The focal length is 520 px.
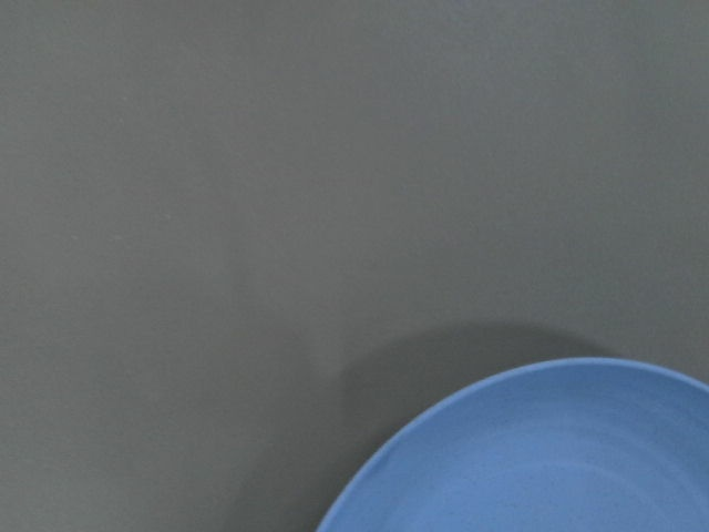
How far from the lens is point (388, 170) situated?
0.685 feet

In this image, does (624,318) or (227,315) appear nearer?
(227,315)

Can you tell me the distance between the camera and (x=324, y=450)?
19.9 centimetres

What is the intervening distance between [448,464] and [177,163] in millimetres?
154

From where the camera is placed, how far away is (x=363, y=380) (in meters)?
0.20

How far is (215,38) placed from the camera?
202mm

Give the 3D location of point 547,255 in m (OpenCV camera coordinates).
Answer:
(0.081, -0.006, 0.217)

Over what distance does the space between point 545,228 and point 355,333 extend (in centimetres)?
9.2

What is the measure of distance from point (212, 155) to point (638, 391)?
0.608 feet

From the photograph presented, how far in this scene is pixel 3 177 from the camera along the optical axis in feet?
0.61

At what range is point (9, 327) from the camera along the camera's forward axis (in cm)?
18.5

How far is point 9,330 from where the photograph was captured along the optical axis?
185 millimetres

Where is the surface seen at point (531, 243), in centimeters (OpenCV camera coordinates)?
(7.4, -1.1, 21.6)

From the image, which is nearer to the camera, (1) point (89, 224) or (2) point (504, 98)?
(1) point (89, 224)

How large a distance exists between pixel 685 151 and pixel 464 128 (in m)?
0.10

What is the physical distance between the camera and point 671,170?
22.8cm

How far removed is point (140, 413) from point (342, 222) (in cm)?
10.5

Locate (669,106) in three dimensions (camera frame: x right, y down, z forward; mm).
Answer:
(141, -73, 230)

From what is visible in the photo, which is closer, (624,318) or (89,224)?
(89,224)

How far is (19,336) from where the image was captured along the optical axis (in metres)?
0.18

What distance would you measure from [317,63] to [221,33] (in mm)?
39
